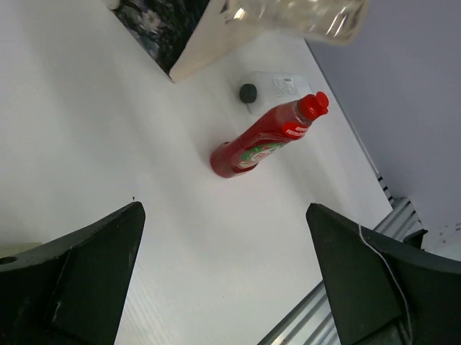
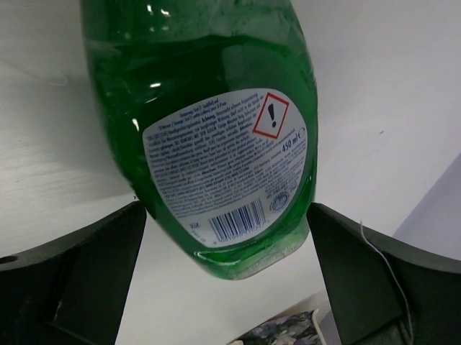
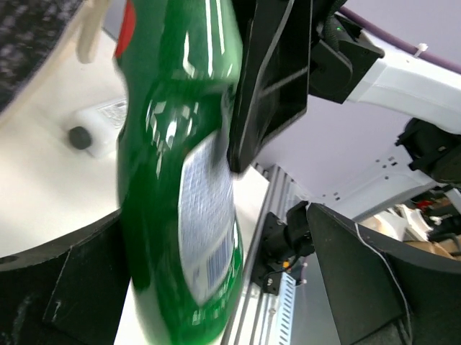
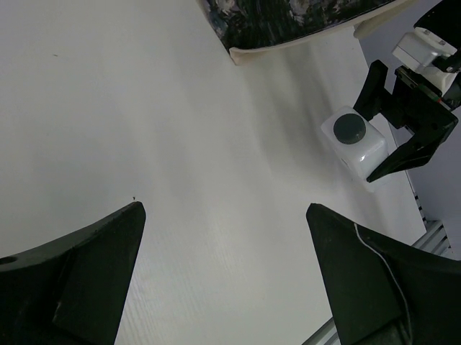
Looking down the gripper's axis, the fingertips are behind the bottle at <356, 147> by 6.9 in.
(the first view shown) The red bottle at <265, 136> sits 9.0 in from the gripper's fingertips.
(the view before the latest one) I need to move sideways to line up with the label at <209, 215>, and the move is 0.3 in left.
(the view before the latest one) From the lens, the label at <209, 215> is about 4.9 in away.
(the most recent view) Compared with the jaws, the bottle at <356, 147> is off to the right.
